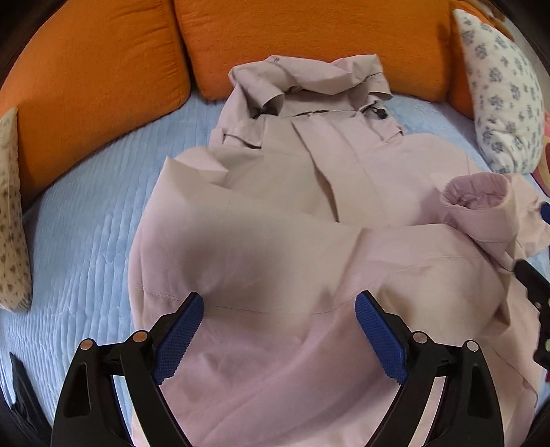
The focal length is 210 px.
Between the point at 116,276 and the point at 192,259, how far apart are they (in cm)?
16.7

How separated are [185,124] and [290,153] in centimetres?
22.4

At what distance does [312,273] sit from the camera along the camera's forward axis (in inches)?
5.09

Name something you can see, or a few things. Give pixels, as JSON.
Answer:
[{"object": "light blue bed cover", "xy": [79, 220]}, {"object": "speckled pillow", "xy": [10, 213]}, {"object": "pale pink coat", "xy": [275, 213]}]

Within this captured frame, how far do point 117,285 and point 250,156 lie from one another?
21.5 cm

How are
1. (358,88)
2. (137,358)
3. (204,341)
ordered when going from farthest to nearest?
(358,88) > (204,341) > (137,358)

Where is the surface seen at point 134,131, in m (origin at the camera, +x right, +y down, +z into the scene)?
(-0.284, -0.210, 0.313)

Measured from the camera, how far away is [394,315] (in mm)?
81

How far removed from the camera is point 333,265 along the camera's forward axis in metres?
0.13

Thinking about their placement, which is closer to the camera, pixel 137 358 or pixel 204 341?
pixel 137 358

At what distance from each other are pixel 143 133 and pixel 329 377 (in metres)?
0.45

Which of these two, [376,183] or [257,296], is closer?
[257,296]

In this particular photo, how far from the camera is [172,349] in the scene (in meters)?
0.07

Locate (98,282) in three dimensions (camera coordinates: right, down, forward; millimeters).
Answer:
(-227, 55, 195)

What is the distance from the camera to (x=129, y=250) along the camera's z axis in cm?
21.3

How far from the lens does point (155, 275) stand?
0.386ft

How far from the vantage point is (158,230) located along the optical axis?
0.11 meters

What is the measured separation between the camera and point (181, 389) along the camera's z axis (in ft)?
0.35
